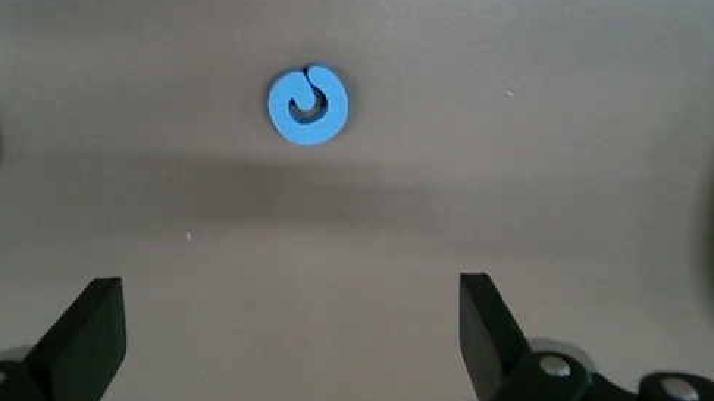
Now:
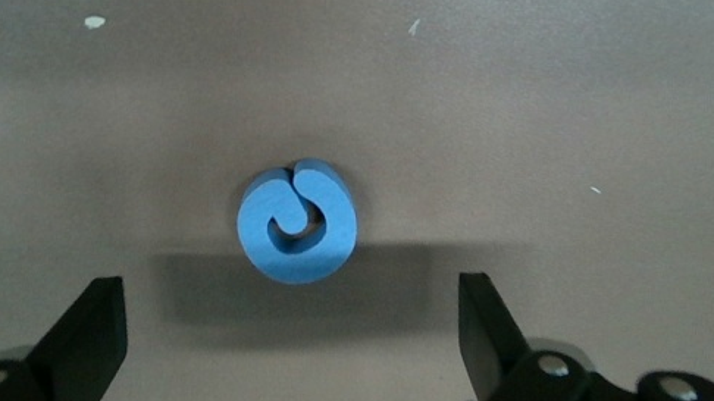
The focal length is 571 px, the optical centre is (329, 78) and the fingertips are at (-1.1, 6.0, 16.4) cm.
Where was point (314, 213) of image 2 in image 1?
[320, 97]
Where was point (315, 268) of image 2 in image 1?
[318, 134]
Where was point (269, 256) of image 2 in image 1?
[288, 124]
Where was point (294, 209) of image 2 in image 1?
[307, 93]
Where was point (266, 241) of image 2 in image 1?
[287, 114]
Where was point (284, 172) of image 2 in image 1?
[301, 69]
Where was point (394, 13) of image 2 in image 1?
out of view
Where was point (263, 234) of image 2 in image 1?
[285, 109]
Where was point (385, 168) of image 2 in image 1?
[369, 71]
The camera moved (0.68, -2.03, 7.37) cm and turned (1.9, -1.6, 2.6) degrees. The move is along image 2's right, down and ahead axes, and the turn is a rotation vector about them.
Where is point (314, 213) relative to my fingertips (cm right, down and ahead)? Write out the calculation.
In image 1: (320, 97)
Lens distortion: small
Corrected for the turn = (320, 97) rotated by (-1.9, 1.6, -2.6) degrees = (337, 116)
Disparity in y = 116 - 213 = -97 px
Pixels from centre = 116 - 78 = 38 px
Depth = (focal length * move down - pixels from centre * move ahead) / disparity = (571 * (-2.03) - 38 * 7.37) / (-97) = (-1159.13 - 280.06) / (-97) = -1439.19 / (-97) = 14.8 cm
Right of the camera = (x - centre x) * depth / focal length = (314 - 329) * 14.8 / 571 = -0.4 cm
Down from the camera = (y - centre y) * depth / focal length = (213 - 78) * 14.8 / 571 = 3.5 cm
Offset = (right, down, depth) - fingertips = (-0.4, 3.5, 14.8) - (-1.1, 6.0, 16.4) = (0.7, -2.5, -1.6) cm
Would closing now pinch that exact spot? no
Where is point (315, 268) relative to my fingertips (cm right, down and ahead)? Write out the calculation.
In image 1: (318, 134)
Lens distortion: small
Corrected for the turn = (318, 134) rotated by (-1.9, 1.6, -2.6) degrees = (337, 153)
Disparity in y = 153 - 268 = -115 px
Pixels from centre = 153 - 78 = 75 px
Depth = (focal length * move down - pixels from centre * move ahead) / disparity = (571 * (-2.03) - 75 * 7.37) / (-115) = (-1159.13 - 552.75) / (-115) = -1711.88 / (-115) = 14.9 cm
Right of the camera = (x - centre x) * depth / focal length = (315 - 329) * 14.9 / 571 = -0.4 cm
Down from the camera = (y - centre y) * depth / focal length = (268 - 78) * 14.9 / 571 = 5.0 cm
Offset = (right, down, depth) - fingertips = (-0.4, 5.0, 14.9) - (-1.1, 6.0, 16.4) = (0.7, -1.0, -1.5) cm
Would closing now pinch that exact spot? maybe
